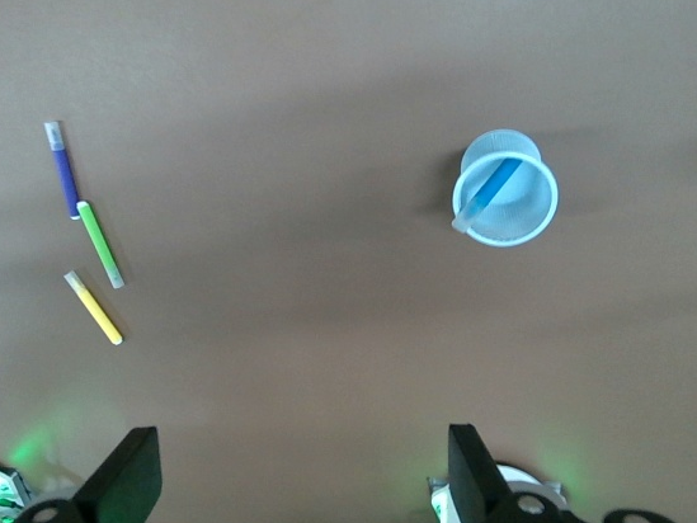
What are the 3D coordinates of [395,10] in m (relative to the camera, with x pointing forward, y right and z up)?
(0.478, 0.046, 0.247)

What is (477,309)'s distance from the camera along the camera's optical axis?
1.994 feet

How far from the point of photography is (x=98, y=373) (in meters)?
0.813

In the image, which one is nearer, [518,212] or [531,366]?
[518,212]

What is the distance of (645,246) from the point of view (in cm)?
53.1

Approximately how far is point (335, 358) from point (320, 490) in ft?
0.929

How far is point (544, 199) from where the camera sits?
46.2cm

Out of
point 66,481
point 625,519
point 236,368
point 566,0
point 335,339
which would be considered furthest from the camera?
point 66,481

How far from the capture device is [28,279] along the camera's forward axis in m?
0.750

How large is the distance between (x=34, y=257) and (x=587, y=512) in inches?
35.39

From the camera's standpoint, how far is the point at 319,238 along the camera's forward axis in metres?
0.609

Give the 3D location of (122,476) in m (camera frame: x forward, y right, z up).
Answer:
(0.122, -0.057, -0.054)

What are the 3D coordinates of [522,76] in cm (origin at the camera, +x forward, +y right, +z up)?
(48.2, 17.1, 18.2)

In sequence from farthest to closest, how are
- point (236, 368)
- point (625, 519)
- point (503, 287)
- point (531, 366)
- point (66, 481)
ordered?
point (66, 481), point (236, 368), point (531, 366), point (503, 287), point (625, 519)

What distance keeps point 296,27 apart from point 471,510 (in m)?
0.495

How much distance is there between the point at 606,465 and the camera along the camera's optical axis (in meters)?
0.674

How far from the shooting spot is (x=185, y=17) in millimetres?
522

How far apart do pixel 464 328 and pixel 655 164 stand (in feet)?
0.905

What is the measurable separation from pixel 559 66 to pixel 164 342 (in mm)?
639

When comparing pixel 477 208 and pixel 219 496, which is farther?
pixel 219 496

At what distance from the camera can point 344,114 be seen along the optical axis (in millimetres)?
535

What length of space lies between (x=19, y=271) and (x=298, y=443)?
0.513 metres
